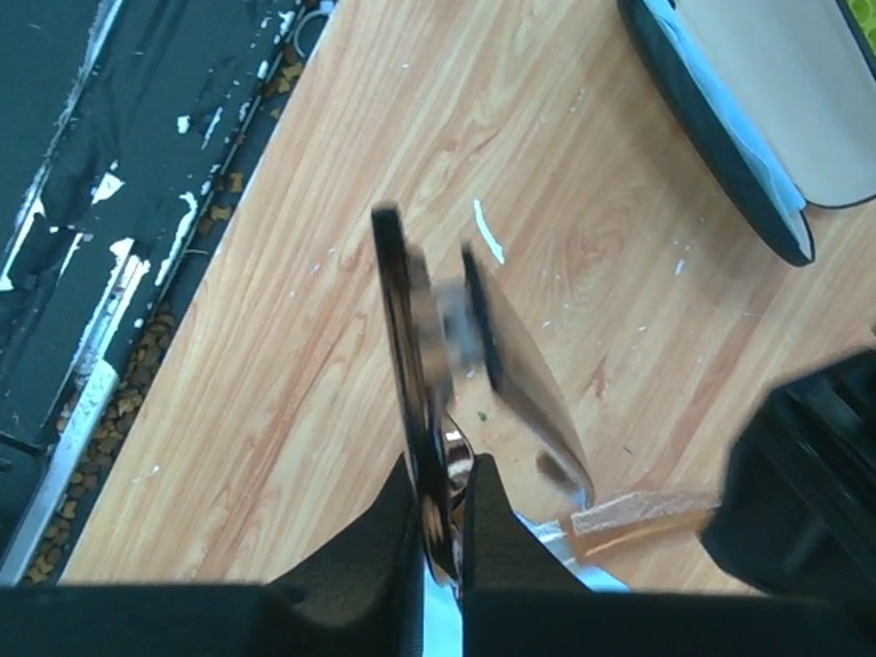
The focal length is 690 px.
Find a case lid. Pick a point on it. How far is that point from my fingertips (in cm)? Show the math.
Where the fingertips would meet: at (452, 470), depth ≈ 14.9 cm
Case lid: at (766, 71), depth ≈ 33.9 cm
Forward = object depth - fingertip depth = 33.9 - 14.9 = 19.0 cm
Right of the fingertips ≈ 14.8 cm
Down from the fingertips ≈ -17.3 cm
Total distance = √(forward² + right² + down²) = √(19.0² + 14.8² + (-17.3)²) = 29.7 cm
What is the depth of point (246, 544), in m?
0.359
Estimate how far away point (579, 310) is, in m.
0.364
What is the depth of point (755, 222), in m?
0.322
